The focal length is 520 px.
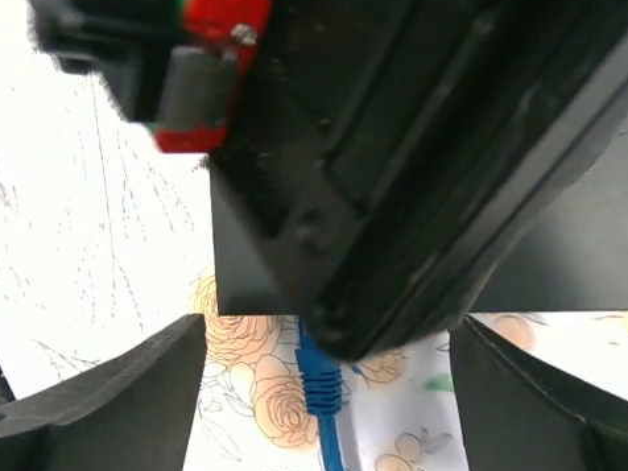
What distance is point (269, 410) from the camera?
18.6 centimetres

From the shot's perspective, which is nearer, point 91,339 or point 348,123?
point 348,123

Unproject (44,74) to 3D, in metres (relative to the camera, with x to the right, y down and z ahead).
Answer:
(-0.113, -0.067, 0.222)

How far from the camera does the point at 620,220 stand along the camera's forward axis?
0.419 feet

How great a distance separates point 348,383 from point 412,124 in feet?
0.480

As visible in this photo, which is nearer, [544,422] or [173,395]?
[544,422]

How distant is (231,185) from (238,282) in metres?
0.102

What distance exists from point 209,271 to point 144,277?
0.096ft

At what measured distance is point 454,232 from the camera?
4.2cm

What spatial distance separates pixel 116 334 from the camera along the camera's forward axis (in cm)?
21.0

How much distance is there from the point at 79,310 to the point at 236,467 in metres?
0.091

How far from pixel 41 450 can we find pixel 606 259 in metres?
0.128

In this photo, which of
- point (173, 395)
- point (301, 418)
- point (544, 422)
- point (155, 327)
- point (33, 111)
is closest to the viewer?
point (544, 422)

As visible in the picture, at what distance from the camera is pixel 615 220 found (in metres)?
0.128

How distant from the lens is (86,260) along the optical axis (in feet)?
0.704

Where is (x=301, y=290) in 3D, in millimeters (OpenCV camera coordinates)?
(-1, 6, 54)

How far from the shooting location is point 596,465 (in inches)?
2.52

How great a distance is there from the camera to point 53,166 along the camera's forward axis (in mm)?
220

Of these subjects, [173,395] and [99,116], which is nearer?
[173,395]

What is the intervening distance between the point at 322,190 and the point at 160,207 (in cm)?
16.3

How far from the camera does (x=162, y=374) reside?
0.367 ft

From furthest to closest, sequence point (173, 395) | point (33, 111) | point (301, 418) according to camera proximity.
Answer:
point (33, 111) → point (301, 418) → point (173, 395)

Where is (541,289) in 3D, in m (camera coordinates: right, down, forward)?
(0.060, 0.014, 0.134)
